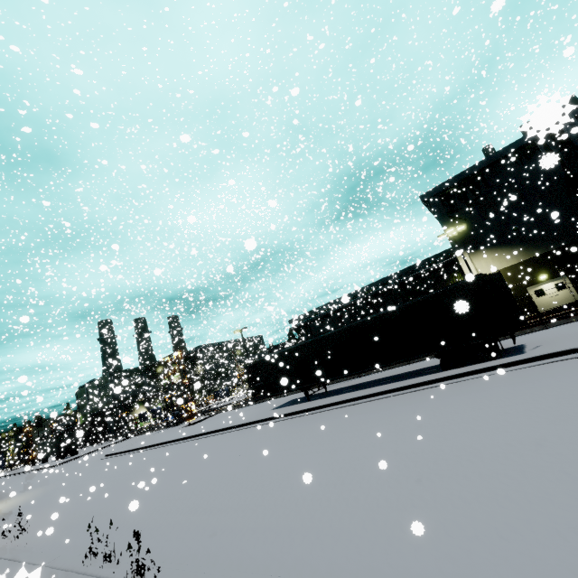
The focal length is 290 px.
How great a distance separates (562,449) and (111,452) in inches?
1367

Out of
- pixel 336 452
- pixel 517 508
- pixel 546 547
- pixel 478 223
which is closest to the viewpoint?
pixel 546 547

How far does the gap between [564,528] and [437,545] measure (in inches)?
57.1

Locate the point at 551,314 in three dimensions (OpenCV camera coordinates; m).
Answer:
(19.15, 1.88, 21.09)

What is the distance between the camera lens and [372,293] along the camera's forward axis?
148 feet

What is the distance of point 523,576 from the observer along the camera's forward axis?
117 inches

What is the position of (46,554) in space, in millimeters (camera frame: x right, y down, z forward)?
(-6054, 6617, 7215)

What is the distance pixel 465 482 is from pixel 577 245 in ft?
103

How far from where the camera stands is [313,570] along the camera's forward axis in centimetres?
406

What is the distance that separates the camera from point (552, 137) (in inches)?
1053

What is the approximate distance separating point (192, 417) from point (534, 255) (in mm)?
41069

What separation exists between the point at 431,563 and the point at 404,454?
349cm

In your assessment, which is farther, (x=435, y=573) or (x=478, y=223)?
(x=478, y=223)

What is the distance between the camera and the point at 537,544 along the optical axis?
10.8 ft

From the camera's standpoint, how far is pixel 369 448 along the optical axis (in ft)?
26.0

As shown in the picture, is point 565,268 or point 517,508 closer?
point 517,508

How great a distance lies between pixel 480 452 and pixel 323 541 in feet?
11.7

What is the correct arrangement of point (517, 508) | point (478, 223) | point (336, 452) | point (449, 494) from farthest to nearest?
point (478, 223)
point (336, 452)
point (449, 494)
point (517, 508)

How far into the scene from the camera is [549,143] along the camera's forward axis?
26.5 m

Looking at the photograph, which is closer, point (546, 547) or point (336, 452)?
point (546, 547)

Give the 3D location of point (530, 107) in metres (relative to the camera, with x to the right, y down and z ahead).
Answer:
(1.03, -0.77, 1.23)

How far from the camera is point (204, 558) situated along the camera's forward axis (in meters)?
5.27

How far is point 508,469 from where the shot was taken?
16.1 ft
